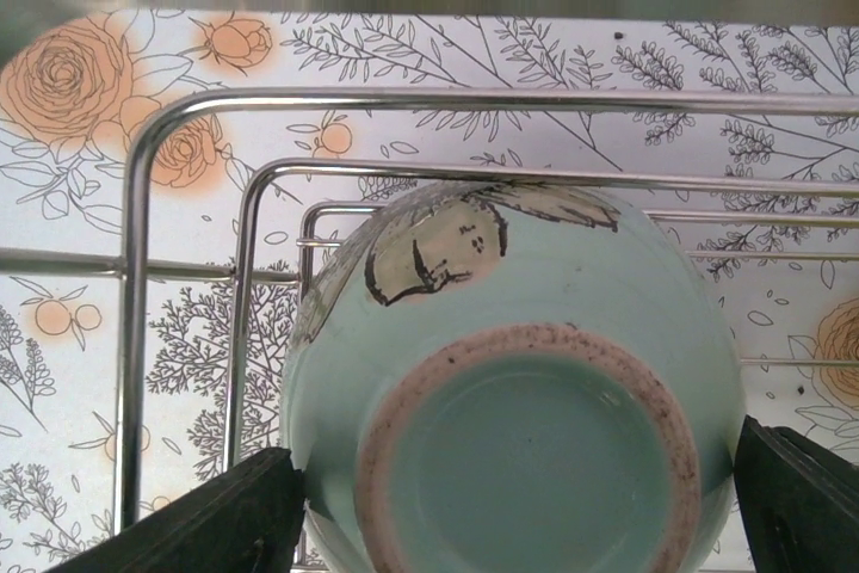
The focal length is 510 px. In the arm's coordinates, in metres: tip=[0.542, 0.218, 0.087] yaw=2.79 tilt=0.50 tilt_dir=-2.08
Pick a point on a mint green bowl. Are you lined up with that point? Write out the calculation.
Mint green bowl: at (512, 396)
Spot straight below the gripper: (516, 473)
Offset right in the image ≈ 0.000 m
Offset up in the image ≈ 0.016 m
Image right, in the arm's axes = (cos(yaw), sin(yaw)) = (cos(2.79), sin(2.79)) = (-0.939, 0.344)
Image up, in the arm's axes = (-sin(yaw), cos(yaw)) = (-0.344, -0.939)
Move = offset right × image right + offset up × image up = 0.000 × (-0.939, 0.344) + 0.016 × (-0.344, -0.939) = (-0.006, -0.015) m
Target = tip + move = (0.542, 0.218) + (-0.006, -0.015) = (0.536, 0.203) m
Length of the move = √((-0.006)² + (-0.015)²) = 0.016 m
Lined up (within 0.02 m)? 0.016 < 0.02, so yes
